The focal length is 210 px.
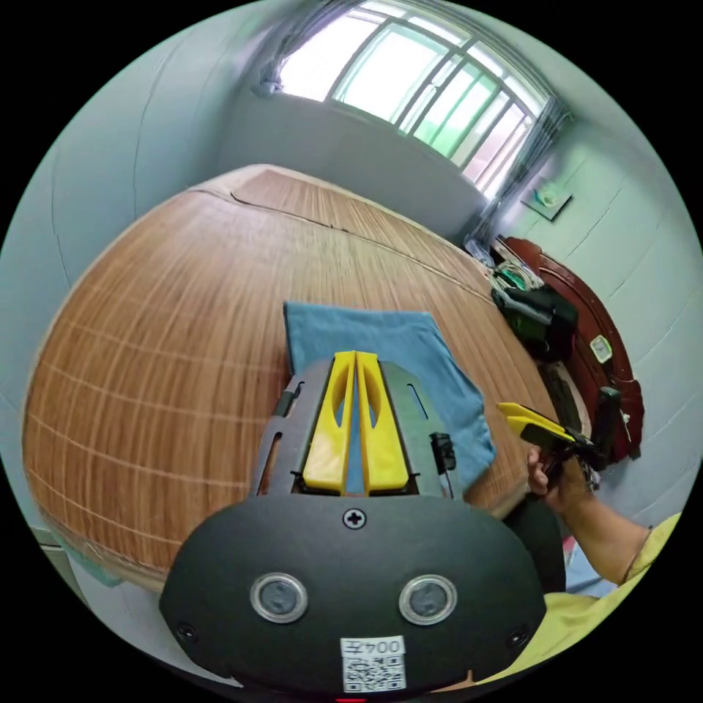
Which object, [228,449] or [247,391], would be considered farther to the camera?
[247,391]

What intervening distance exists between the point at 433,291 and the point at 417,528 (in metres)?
0.606

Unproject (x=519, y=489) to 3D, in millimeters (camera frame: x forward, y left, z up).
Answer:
(276, -322, -255)

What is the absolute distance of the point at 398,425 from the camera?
0.078m

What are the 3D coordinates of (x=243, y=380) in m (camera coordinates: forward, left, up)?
(0.204, 0.119, -0.024)

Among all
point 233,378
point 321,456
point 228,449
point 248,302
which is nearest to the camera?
point 321,456

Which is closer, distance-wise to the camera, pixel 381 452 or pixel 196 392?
pixel 381 452

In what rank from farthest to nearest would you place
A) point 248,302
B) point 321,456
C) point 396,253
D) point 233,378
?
point 396,253
point 248,302
point 233,378
point 321,456

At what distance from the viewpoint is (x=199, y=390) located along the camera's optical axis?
0.572ft

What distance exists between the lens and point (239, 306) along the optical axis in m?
0.252

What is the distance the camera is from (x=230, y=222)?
0.349 metres

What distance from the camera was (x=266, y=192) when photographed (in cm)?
52.1

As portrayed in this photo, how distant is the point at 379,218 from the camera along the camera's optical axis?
0.816 m

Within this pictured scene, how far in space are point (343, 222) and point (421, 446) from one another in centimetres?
70.5

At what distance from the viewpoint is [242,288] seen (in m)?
0.271

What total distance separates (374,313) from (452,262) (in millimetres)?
845

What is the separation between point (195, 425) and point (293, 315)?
0.510 feet

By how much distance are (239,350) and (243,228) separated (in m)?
0.317

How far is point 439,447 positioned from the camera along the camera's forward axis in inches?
2.78

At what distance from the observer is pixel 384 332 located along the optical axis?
314 mm

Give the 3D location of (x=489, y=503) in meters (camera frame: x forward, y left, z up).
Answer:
(0.233, -0.210, -0.226)

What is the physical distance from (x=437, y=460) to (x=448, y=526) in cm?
2.8

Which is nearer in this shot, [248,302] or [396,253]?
[248,302]
